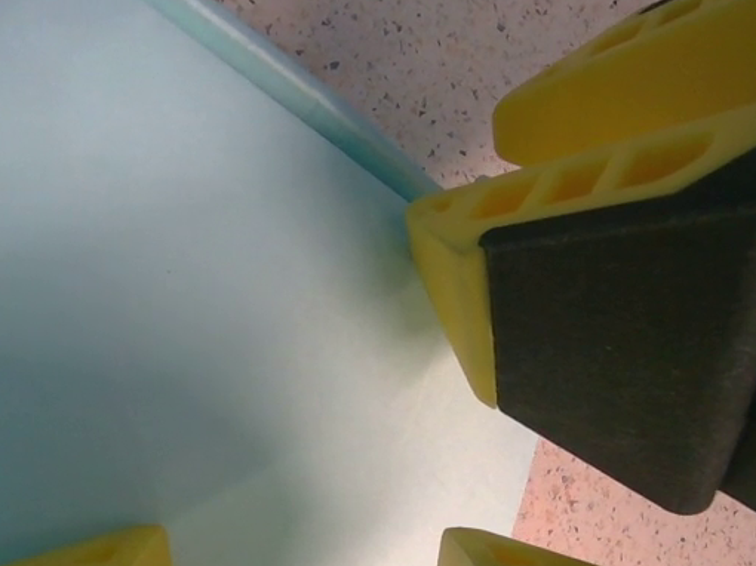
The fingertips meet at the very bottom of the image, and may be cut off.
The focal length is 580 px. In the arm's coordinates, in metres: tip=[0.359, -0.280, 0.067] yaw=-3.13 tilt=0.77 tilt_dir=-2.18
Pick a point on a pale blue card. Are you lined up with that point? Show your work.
Pale blue card: at (117, 286)
Spot straight below the gripper: (267, 541)
Gap right in the image ≈ -0.028 m
Gap up in the image ≈ 0.043 m
Image right, in the arm's axes = (cos(yaw), sin(yaw)) = (cos(-3.13), sin(-3.13)) = (-1.000, -0.012)
Image up, in the arm's axes = (-sin(yaw), cos(yaw)) = (0.012, -1.000)
Move = gap right · image right + gap up · image up = -0.028 · (-1.000, -0.012) + 0.043 · (0.012, -1.000) = (0.029, -0.043) m
Goal = tip + move = (0.359, -0.280) + (0.029, -0.043) = (0.388, -0.323) m
Length of the move = √(0.029² + (-0.043)²) = 0.052 m
Lined up (within 0.02 m)? 0.052 ≥ 0.02, so no
